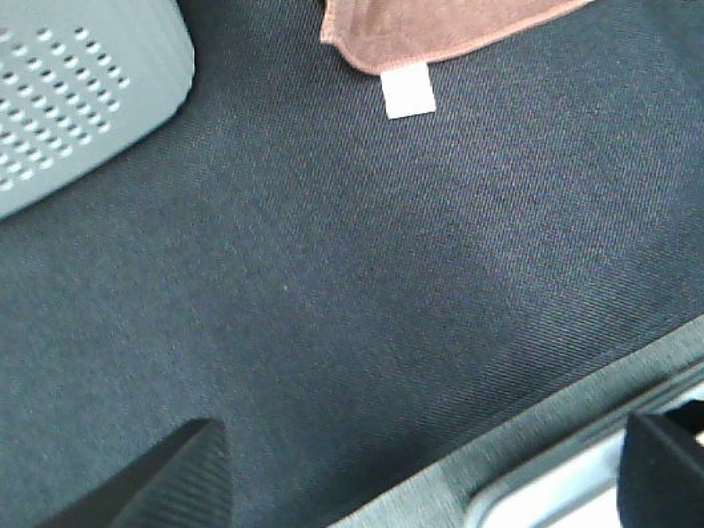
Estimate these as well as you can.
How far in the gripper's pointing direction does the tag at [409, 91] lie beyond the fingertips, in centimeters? 27.2 cm
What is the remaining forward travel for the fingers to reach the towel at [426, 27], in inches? 11.4 in
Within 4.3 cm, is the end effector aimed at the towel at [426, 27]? no
